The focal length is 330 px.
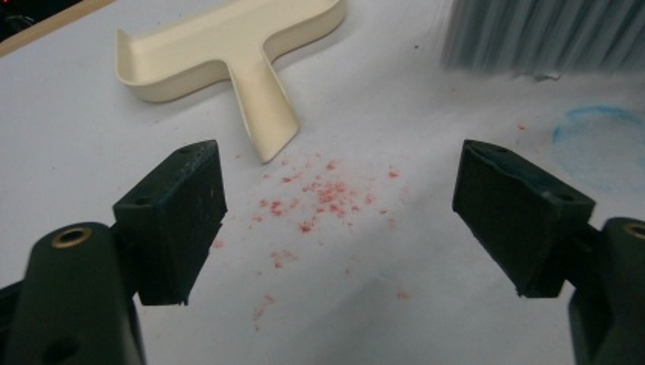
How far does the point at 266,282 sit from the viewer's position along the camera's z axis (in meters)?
0.150

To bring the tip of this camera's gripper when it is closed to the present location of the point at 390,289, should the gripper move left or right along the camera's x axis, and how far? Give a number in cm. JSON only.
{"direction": "right", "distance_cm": 2.4}

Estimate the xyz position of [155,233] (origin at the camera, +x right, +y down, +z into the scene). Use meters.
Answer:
(-0.036, 0.011, 0.072)

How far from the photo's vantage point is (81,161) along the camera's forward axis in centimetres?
21.6

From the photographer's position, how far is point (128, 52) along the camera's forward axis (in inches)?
10.31

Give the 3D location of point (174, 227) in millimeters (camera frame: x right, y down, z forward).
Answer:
(-34, 10, 76)

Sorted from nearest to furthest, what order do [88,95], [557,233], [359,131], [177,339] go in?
[557,233] → [177,339] → [359,131] → [88,95]

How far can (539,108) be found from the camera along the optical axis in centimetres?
16.9

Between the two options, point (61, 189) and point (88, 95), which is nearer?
point (61, 189)

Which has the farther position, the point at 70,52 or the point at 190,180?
the point at 70,52

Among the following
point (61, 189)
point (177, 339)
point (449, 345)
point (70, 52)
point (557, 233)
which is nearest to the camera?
point (557, 233)

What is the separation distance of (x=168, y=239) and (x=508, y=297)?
0.125 m

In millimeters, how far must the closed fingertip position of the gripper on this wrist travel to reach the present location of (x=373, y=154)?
71

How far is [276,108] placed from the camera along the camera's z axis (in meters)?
0.206

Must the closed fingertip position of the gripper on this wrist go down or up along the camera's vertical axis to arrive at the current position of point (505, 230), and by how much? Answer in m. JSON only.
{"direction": "down", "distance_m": 0.017}

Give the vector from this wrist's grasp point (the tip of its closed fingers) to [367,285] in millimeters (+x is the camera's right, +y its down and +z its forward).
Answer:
(14, 48, 33)

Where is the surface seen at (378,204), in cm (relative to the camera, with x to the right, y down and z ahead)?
(2.7, 1.0, 15.9)

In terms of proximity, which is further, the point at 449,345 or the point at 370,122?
the point at 370,122

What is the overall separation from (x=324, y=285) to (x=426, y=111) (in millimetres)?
108

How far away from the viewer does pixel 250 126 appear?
19.5 cm

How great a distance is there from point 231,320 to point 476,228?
0.354 ft

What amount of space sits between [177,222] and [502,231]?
3.22 inches

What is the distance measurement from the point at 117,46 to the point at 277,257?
213 millimetres

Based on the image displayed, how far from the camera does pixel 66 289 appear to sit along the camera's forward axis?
0.057 metres

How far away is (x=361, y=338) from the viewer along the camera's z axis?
13.1 centimetres

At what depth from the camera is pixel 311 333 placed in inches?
5.33

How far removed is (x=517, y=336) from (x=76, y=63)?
0.362 m
